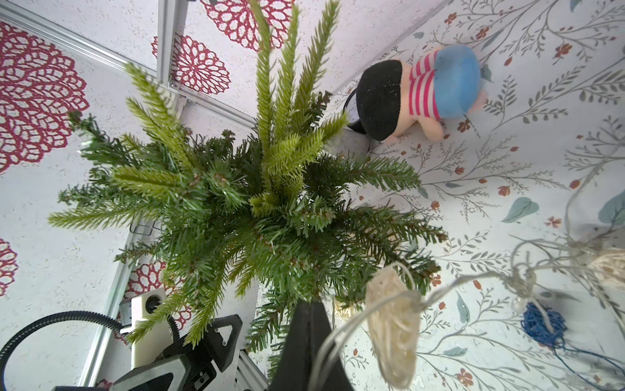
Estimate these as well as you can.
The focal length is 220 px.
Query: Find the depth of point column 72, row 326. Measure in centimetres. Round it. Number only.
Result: 52
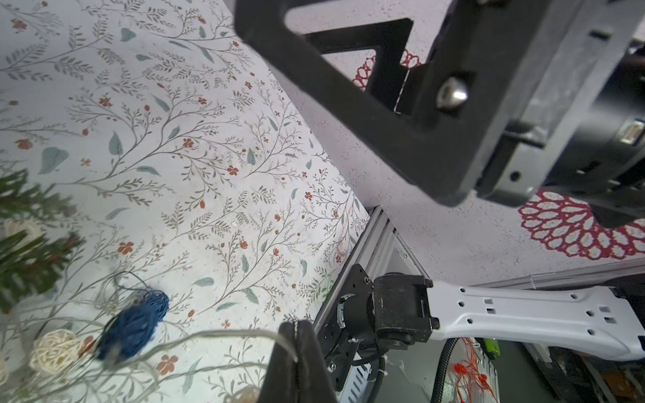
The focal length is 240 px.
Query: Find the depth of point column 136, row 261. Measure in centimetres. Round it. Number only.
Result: 25
